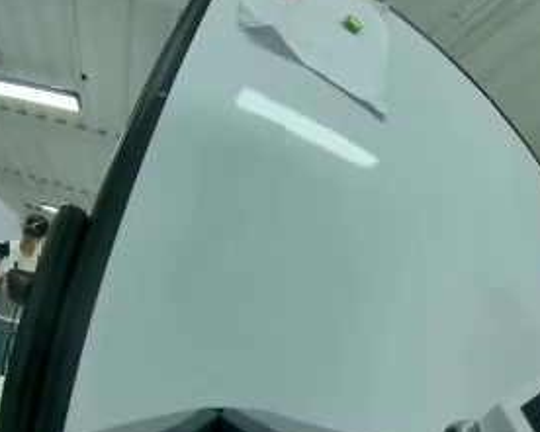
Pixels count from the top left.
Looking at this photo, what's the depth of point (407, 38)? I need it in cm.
approximately 46.7 centimetres
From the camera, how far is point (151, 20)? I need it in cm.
approximately 157.1 centimetres
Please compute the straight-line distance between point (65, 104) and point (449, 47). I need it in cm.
approximately 248.6 centimetres
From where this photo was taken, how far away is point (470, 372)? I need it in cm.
approximately 29.7 centimetres
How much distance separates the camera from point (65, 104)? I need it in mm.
approximately 1849 millimetres
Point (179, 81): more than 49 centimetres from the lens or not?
no
